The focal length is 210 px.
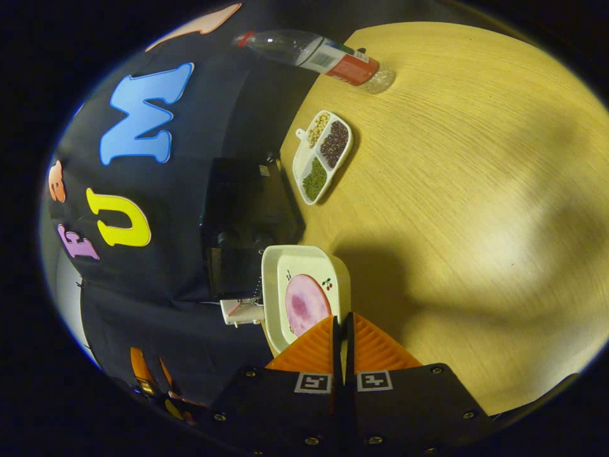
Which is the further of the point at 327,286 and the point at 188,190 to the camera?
the point at 188,190

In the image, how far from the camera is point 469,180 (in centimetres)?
11.8

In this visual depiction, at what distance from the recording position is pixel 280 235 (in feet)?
1.246

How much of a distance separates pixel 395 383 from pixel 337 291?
84mm

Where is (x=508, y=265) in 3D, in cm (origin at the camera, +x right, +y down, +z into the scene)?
(14.2, 3.0, 8.6)

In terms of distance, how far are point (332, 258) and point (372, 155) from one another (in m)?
0.161

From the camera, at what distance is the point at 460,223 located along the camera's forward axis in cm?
12.7

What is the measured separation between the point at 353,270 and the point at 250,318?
22.14 inches

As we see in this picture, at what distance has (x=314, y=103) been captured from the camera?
380mm

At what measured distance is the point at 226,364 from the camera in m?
1.067

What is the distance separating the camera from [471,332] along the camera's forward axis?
10.2 cm

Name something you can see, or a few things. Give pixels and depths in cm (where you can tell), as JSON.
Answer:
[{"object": "oven", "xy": [246, 216], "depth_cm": 34.5}, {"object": "white plate", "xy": [303, 257]}, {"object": "desk", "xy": [490, 190], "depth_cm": 10.1}, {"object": "bottle", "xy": [325, 54]}]

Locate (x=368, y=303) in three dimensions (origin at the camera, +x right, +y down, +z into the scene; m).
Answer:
(0.074, 0.103, 0.221)

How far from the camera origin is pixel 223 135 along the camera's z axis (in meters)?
0.452

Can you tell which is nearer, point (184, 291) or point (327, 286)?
point (327, 286)

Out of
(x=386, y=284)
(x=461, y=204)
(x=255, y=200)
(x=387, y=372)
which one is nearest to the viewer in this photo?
(x=387, y=372)

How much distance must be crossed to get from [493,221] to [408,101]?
176mm

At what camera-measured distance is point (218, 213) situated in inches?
12.81
